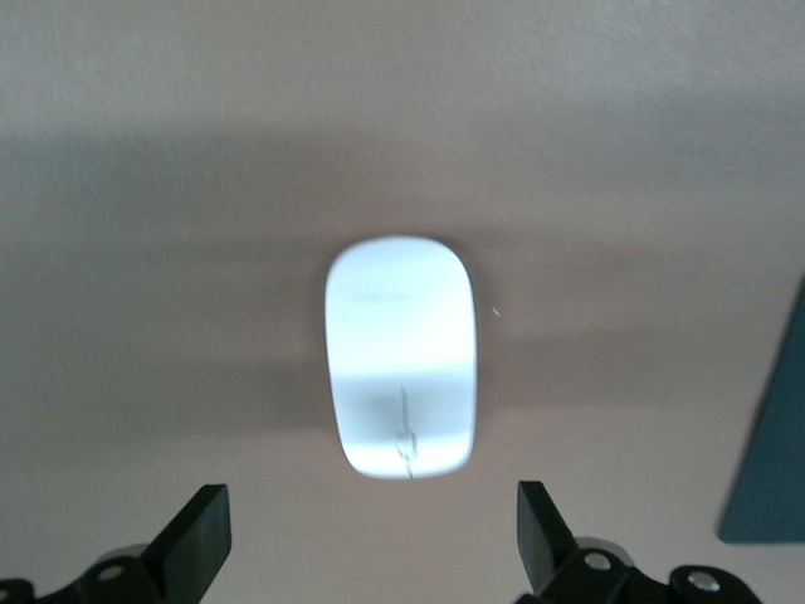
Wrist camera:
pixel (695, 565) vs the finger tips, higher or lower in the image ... Lower.
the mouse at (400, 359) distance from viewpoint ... 20.2 cm.
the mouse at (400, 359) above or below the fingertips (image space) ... Above.
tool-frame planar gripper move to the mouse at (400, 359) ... Right 0.8 cm and up 3.7 cm.
